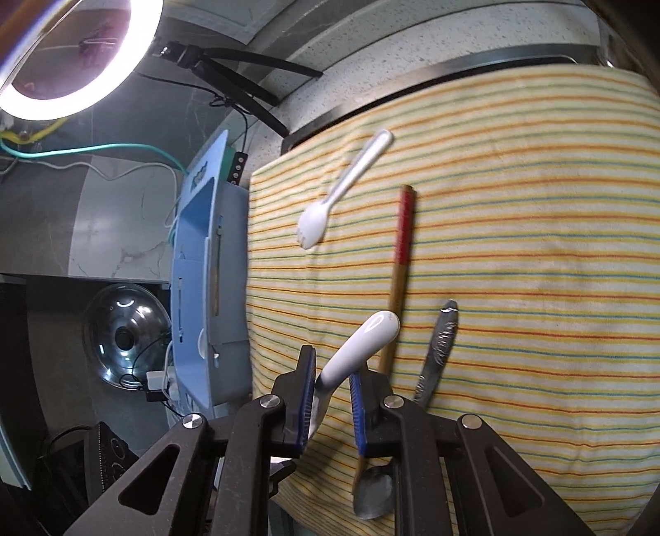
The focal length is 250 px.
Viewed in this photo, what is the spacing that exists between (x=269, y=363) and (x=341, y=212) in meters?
0.148

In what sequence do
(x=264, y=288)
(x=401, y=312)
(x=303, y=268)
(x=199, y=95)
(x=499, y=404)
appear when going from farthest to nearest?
(x=199, y=95), (x=264, y=288), (x=303, y=268), (x=401, y=312), (x=499, y=404)

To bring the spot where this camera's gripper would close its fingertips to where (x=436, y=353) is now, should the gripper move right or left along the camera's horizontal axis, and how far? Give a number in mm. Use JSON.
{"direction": "right", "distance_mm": 54}

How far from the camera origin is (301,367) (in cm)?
10.3

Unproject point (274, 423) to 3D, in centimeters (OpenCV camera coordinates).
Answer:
(-1.9, 4.5, 7.4)

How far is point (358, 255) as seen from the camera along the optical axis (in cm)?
16.3

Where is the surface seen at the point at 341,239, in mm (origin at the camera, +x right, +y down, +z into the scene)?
(7, -32, 173)

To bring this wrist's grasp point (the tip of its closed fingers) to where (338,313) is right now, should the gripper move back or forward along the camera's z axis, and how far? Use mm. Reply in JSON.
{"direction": "forward", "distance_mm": 43}

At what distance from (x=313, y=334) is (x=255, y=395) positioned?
11.7 centimetres

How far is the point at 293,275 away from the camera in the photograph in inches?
8.13

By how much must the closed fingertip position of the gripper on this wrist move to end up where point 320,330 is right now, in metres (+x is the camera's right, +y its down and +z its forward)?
(-0.009, -0.005, 0.053)

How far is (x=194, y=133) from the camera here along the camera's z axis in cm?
38.8

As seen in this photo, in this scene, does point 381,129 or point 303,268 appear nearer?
point 381,129

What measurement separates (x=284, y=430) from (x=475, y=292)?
0.341ft

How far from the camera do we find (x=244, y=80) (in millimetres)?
247

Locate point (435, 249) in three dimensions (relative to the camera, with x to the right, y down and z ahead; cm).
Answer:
(5.5, -2.0, 12.7)

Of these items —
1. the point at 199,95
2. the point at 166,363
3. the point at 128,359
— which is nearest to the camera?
the point at 199,95

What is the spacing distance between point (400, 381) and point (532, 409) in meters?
0.079

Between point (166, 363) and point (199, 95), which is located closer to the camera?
point (199, 95)

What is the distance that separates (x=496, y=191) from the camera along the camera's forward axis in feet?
0.335

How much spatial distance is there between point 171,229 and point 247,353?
1.114 feet

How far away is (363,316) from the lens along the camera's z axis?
0.520ft

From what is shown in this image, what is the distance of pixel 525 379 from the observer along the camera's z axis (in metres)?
0.088

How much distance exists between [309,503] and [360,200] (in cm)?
27.0

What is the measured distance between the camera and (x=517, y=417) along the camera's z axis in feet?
0.286

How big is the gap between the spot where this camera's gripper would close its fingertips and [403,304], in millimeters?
48
